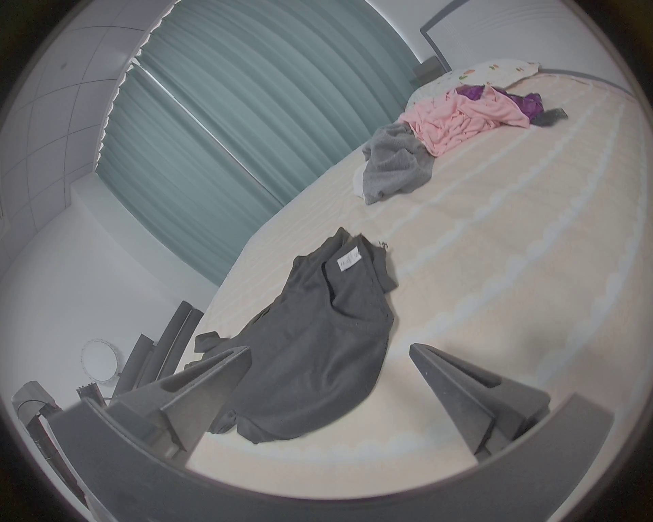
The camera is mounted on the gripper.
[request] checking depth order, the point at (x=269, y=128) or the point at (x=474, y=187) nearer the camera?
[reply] The point at (x=474, y=187).
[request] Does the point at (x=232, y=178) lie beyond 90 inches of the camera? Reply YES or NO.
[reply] NO.
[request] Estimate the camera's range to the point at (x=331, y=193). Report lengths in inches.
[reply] Roughly 24 inches.
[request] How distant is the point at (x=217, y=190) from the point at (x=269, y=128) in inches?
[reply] Roughly 30 inches.
